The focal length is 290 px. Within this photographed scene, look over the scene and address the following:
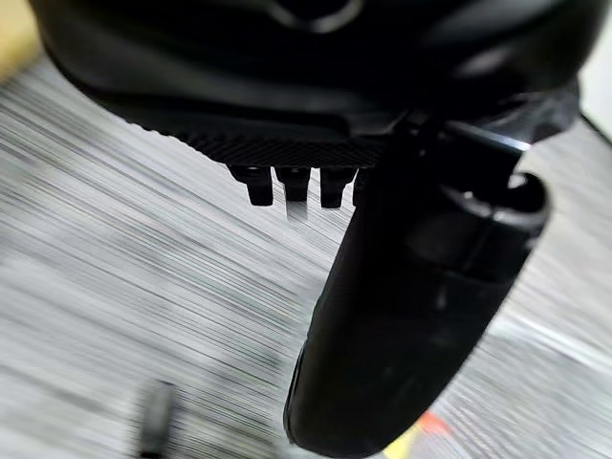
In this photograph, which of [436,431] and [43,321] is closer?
[43,321]

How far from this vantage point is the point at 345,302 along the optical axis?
6.7cm

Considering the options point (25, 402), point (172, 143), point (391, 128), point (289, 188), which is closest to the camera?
point (391, 128)

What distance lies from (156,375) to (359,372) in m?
0.633

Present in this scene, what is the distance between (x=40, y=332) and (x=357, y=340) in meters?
0.693

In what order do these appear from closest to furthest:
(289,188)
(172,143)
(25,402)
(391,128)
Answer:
(391,128), (289,188), (25,402), (172,143)

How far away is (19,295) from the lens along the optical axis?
0.519m

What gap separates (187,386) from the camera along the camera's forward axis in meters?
0.574

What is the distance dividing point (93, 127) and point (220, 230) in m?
0.365

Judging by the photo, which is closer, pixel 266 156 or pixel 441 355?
pixel 441 355

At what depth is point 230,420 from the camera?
583mm

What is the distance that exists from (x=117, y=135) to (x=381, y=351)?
0.831 metres

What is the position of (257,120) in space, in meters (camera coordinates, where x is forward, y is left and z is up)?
(0.063, 0.014, 0.026)

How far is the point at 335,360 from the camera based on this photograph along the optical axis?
7.2cm

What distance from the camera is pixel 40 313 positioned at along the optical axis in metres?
0.524

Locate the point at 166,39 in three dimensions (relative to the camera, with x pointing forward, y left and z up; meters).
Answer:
(0.044, 0.023, 0.030)

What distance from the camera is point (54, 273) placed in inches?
21.69

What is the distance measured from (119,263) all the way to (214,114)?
67.1cm

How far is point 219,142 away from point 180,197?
0.691 m

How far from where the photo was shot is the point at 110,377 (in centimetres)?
53.3

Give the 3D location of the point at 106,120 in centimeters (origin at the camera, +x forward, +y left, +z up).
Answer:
(68.4, 50.4, 28.0)

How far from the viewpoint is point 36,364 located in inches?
19.61
